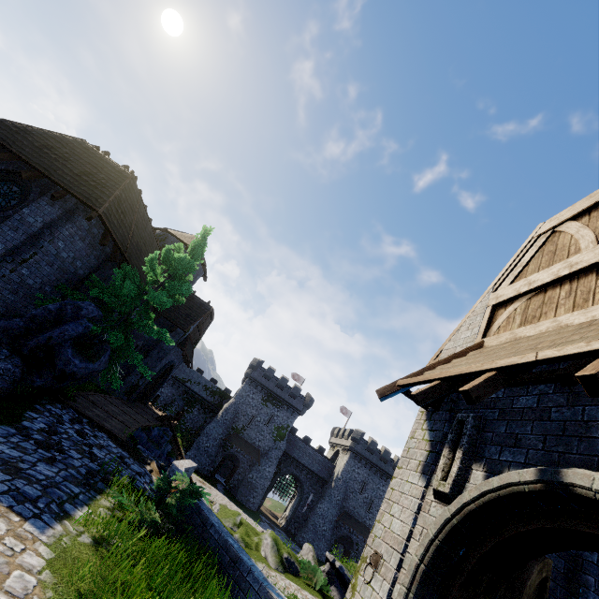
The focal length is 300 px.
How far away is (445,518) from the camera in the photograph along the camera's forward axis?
3.62m

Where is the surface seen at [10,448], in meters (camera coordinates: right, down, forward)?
(-6.07, 3.14, 6.30)

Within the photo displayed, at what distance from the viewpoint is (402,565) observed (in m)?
4.08

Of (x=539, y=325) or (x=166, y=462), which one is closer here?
(x=539, y=325)

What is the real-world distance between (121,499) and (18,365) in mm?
6276

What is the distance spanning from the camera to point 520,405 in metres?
4.01

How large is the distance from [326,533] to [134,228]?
4595 cm

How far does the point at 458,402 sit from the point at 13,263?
1415cm

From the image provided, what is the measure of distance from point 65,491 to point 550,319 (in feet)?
29.3

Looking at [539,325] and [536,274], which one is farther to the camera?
[536,274]

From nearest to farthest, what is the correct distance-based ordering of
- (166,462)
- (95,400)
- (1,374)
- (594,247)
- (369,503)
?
(594,247) < (1,374) < (95,400) < (166,462) < (369,503)

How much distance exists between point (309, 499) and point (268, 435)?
1161 centimetres

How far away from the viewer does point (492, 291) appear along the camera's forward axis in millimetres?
6316

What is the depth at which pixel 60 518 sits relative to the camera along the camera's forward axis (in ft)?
16.2

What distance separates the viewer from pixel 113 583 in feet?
13.4

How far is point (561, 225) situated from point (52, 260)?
1573cm

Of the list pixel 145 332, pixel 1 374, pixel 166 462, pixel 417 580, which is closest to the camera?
pixel 417 580

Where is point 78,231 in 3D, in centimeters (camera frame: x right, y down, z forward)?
(-874, -268, 1183)

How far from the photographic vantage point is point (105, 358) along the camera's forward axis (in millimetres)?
11641

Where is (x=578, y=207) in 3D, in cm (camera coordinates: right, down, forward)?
(513, -169, 550)

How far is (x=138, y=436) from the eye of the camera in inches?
590

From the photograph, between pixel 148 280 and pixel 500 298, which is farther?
pixel 148 280

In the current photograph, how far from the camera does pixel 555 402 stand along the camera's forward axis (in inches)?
142
